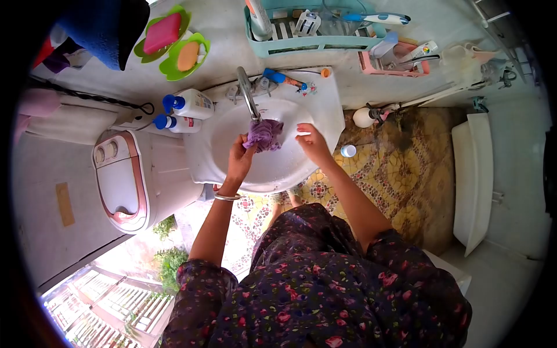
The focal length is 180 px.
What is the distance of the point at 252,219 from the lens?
1422mm

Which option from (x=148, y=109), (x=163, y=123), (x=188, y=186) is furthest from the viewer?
(x=188, y=186)

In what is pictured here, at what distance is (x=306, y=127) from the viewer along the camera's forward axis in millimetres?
482

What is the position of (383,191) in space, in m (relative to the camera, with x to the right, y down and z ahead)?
(0.896, 0.173, 1.454)

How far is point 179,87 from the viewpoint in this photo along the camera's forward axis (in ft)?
1.609

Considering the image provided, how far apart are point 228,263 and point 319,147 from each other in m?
1.504

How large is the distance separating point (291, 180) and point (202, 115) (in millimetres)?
381

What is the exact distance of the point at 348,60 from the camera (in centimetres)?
52.7

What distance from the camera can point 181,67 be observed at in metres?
0.264

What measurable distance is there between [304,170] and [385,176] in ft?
3.842

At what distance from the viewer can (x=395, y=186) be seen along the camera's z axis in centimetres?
145.7

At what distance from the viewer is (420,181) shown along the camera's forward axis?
1.463 meters

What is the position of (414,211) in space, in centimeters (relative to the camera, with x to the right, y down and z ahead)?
(134.7, 40.1, 147.7)

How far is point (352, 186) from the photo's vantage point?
0.401m

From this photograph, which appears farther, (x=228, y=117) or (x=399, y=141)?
(x=399, y=141)

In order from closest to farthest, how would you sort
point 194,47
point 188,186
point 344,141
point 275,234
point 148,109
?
1. point 194,47
2. point 148,109
3. point 188,186
4. point 275,234
5. point 344,141

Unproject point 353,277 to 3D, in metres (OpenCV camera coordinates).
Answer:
(0.107, 0.165, 0.232)

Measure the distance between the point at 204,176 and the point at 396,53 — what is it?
807 mm

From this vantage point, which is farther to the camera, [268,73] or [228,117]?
[228,117]

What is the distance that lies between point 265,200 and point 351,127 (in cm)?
93.8

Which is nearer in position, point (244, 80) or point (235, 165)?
point (244, 80)

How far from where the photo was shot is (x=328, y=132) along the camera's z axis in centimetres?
60.5

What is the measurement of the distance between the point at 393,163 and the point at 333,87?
1.231m
